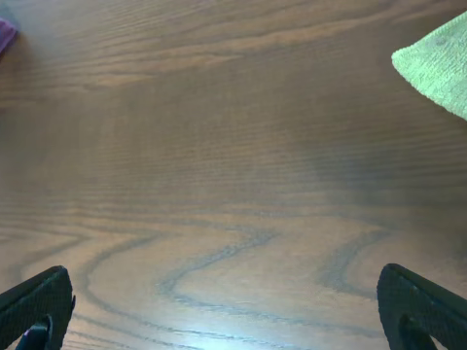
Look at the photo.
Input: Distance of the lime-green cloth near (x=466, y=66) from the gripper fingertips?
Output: 24.3 centimeters
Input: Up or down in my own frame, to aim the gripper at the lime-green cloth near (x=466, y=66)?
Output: up
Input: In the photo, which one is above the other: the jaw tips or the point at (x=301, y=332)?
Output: the jaw tips
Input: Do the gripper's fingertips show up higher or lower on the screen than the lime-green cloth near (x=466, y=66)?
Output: lower
